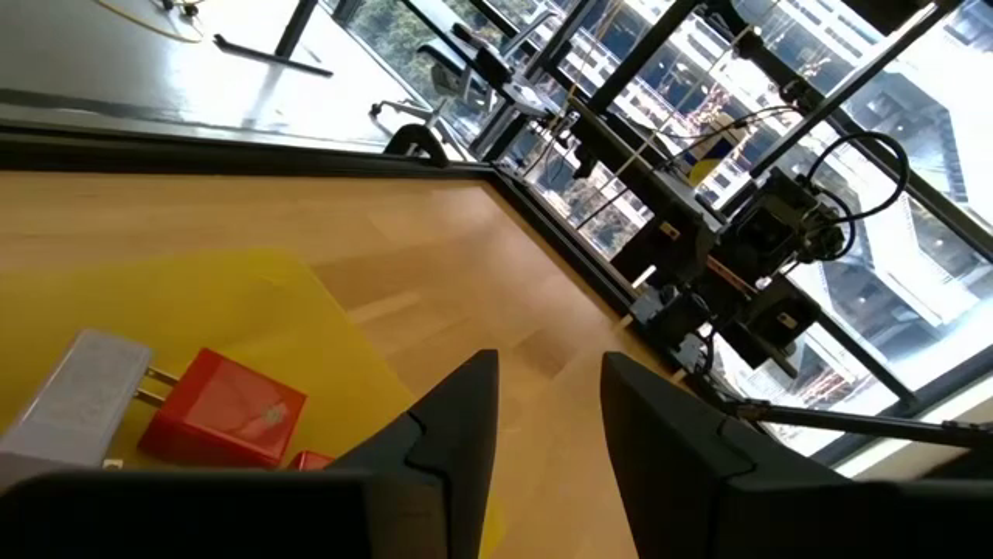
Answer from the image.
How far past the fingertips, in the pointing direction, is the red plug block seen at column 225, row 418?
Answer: 9.3 cm
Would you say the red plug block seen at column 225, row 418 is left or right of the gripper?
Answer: left
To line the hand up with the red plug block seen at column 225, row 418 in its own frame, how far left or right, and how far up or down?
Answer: 13.4 cm to the left, 7.8 cm down
